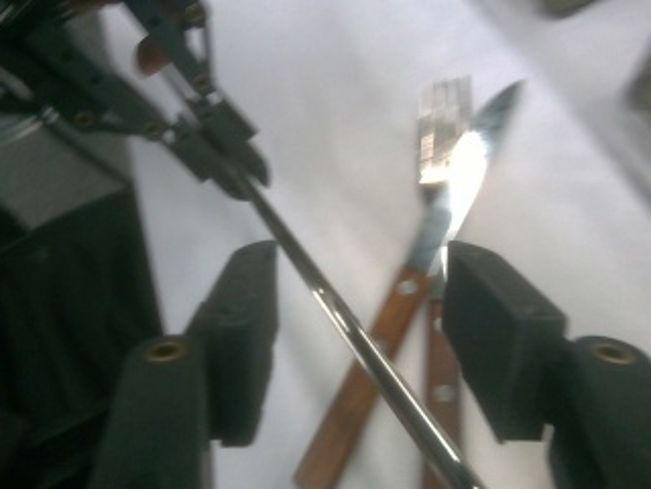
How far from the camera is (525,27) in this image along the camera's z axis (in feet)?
0.763

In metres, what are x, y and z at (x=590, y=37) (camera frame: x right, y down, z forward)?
(0.133, -0.104, 0.222)

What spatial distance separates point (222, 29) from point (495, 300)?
0.882 ft

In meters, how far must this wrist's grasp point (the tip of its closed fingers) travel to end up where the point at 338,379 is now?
0.090

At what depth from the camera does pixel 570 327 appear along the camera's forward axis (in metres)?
0.176

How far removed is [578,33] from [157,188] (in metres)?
0.236

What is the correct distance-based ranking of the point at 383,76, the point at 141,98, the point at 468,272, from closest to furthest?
the point at 468,272 → the point at 141,98 → the point at 383,76

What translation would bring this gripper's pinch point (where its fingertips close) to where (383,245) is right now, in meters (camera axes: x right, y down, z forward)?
(0.019, -0.006, 0.093)

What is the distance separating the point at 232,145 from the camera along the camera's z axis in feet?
0.566

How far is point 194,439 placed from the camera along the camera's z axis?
51mm

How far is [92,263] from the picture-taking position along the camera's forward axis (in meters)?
0.312

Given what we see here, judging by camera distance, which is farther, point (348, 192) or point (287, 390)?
point (348, 192)

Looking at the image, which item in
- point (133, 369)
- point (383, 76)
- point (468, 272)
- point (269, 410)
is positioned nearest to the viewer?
point (133, 369)

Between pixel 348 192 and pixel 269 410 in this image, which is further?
pixel 348 192

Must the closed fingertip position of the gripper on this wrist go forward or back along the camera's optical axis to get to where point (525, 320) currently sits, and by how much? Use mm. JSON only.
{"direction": "back", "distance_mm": 45}

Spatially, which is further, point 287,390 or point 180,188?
point 180,188

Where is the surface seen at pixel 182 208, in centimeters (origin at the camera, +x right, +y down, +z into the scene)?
(-7.7, -1.9, 23.7)

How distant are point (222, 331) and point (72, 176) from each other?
1.178m

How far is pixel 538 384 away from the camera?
70 mm

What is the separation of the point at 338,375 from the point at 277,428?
34mm

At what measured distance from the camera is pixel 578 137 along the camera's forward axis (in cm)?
20.4

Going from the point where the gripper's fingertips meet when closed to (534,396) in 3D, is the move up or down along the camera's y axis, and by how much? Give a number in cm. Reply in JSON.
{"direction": "down", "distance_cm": 1.8}

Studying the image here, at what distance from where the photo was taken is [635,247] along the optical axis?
7.15 inches

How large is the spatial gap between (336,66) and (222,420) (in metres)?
0.222

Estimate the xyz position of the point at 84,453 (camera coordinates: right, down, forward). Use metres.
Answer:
(-0.034, 0.029, 0.061)

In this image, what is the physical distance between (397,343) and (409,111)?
0.121m

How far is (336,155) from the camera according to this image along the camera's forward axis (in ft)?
0.749
